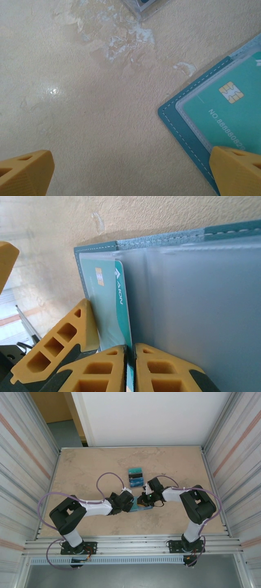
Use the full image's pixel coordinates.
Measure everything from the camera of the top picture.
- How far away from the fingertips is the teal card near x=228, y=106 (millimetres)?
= 65
